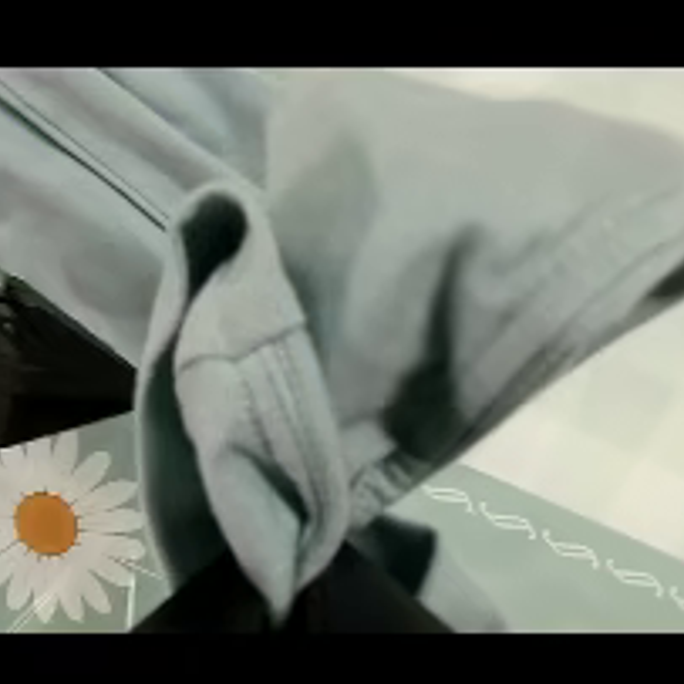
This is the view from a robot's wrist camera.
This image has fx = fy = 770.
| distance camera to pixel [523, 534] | 40 centimeters |
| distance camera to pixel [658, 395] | 39 centimeters |
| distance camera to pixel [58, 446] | 42 centimeters |
